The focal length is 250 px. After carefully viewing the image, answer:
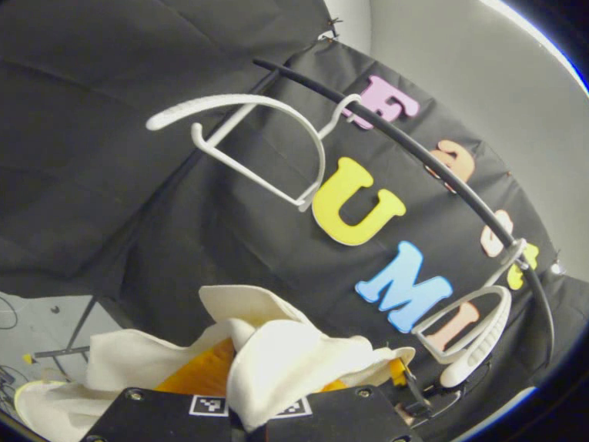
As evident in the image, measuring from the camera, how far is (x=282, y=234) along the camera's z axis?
0.950 meters

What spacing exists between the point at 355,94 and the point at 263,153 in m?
0.579

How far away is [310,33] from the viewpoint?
93.9cm

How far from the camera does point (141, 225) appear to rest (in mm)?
958

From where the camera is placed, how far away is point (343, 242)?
0.932m

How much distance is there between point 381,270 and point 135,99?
114.9cm

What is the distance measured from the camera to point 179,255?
0.967 metres

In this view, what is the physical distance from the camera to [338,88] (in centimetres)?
102.6

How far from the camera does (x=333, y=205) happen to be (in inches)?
37.84

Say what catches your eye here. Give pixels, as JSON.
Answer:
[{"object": "cream fabric garment", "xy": [288, 363]}, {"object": "black rail", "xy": [434, 164]}]

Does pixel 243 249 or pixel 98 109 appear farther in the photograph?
pixel 243 249

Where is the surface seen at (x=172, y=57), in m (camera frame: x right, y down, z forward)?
(-0.382, -0.641, 0.582)

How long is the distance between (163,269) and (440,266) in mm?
1196

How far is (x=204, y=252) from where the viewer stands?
96.7 centimetres

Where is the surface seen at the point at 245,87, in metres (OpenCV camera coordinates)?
(-0.191, -0.680, 0.934)

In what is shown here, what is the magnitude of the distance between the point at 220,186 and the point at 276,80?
64.2 centimetres

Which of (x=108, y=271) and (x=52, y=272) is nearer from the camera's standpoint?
(x=52, y=272)

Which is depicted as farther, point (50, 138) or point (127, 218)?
point (127, 218)
